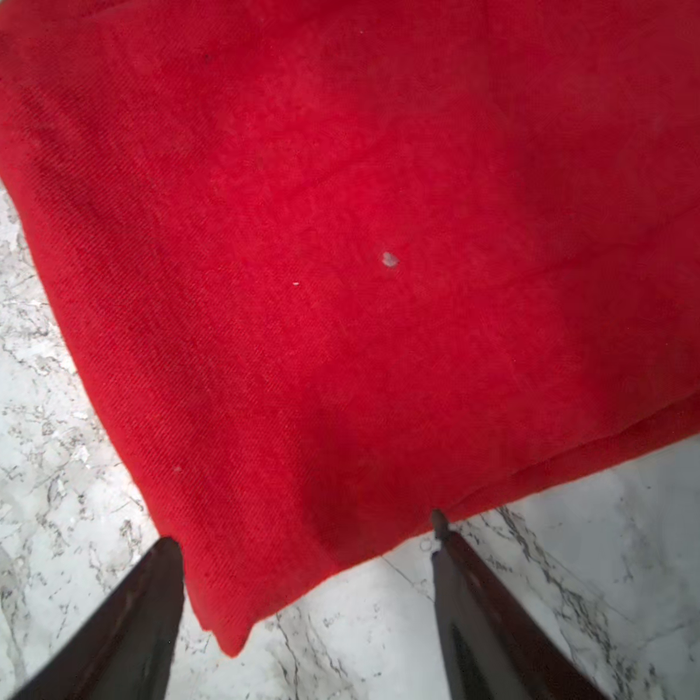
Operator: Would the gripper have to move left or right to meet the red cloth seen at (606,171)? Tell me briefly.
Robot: Right!
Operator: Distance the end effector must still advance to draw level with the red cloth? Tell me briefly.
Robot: About 10.0 cm.
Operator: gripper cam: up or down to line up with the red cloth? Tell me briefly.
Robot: Up, in its own frame.
